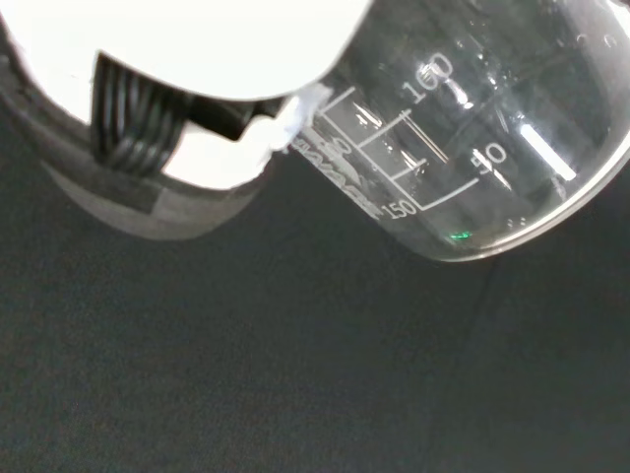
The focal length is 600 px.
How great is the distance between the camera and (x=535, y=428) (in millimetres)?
391

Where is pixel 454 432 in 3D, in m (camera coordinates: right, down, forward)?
(0.080, 0.114, 0.353)

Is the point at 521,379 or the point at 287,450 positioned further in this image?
the point at 521,379

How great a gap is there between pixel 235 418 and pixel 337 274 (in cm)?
8.4

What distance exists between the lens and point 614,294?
1.398ft

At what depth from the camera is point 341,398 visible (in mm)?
309

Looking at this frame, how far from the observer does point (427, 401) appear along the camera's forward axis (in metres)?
0.341

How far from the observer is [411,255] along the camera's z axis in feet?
1.071

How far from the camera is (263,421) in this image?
0.936 feet

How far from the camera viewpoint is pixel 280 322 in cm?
28.7

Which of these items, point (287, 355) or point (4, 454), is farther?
point (287, 355)

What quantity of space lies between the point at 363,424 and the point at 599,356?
7.94 inches

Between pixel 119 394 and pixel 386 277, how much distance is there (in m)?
0.144

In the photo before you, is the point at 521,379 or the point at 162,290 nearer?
the point at 162,290

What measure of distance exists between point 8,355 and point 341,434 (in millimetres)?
163

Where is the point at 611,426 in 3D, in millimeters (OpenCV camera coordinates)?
(211, 136, 436)

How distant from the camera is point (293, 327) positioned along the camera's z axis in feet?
0.955

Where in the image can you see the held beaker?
[472, 128]
